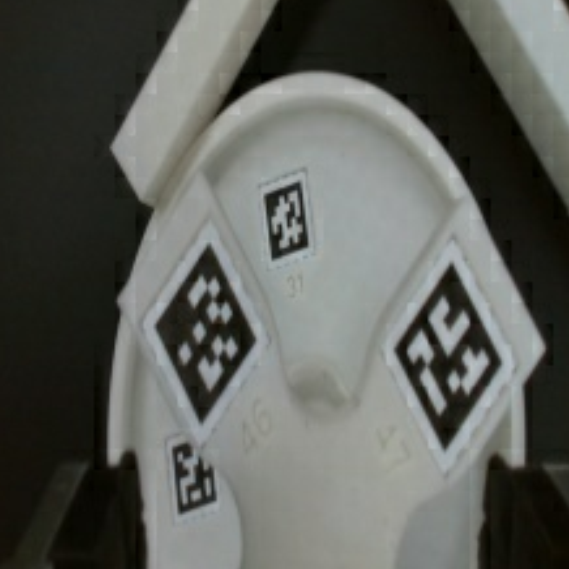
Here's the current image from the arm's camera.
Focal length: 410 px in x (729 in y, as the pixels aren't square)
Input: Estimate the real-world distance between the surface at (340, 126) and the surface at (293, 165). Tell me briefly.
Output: Approximately 27 mm.
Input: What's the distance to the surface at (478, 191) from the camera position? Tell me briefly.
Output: 214 mm or so.
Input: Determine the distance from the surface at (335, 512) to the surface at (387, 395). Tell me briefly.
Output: Around 22 mm, point to point.
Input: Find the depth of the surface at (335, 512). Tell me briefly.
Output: It's 109 mm away.
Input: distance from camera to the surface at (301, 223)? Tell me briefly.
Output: Its depth is about 217 mm.
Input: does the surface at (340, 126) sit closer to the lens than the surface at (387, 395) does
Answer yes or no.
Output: No.
